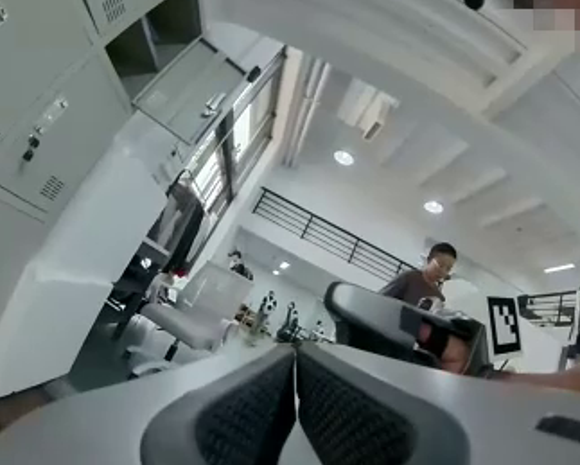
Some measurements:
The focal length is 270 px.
**Pixel (x=133, y=61) is how far from the camera?**
Approximately 0.86m.

**Pixel (x=210, y=11) is how far from the camera?**
Approximately 1.47m.

**Pixel (x=309, y=115) is how far from the camera?**
Approximately 5.14m.

**Pixel (x=184, y=139) is how far from the camera?**
Approximately 0.89m.

**Pixel (x=338, y=270) is how far from the camera?**
Approximately 6.28m.

**Pixel (x=327, y=254) is how far from the camera?**
Approximately 6.33m.

**If you measured straight from pixel (x=210, y=11) to pixel (x=212, y=329) with a ruler, what would you get?**
Approximately 2.10m.

